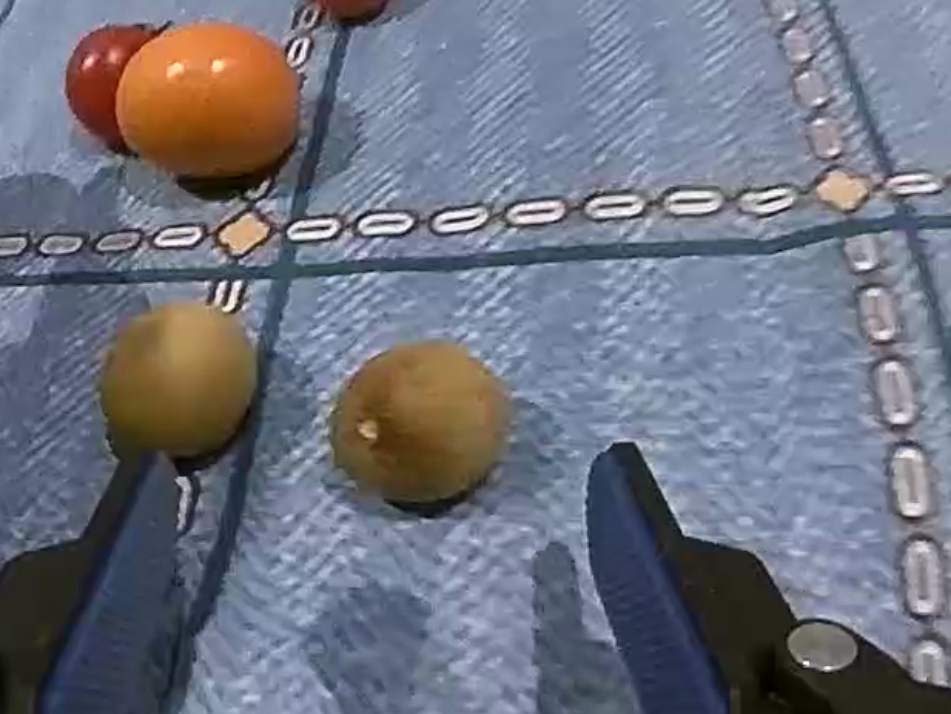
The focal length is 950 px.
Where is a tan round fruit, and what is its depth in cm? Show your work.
Location: (423, 418)
Endpoints: (330, 424), (507, 424)
Span in pixels = 507 - 330 = 177 px
True span ≈ 2.8 cm
Distance from the camera = focal length × true span / span in pixels = 950 × 2.8 / 177 = 15.0 cm
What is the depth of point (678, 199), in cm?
18.3
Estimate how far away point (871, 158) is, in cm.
17.8
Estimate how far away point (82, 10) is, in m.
0.292
